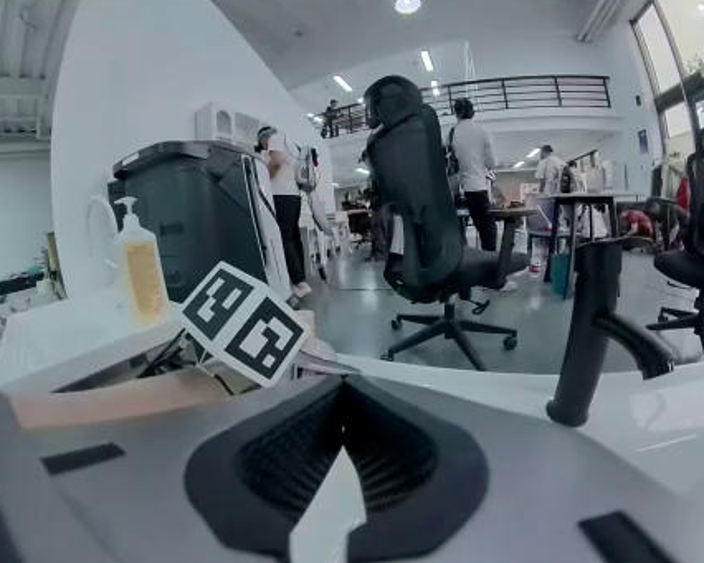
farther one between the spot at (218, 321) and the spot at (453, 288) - The spot at (453, 288)
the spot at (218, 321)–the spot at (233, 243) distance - 3.1 feet
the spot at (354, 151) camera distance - 18.4 feet
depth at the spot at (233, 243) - 3.3 feet
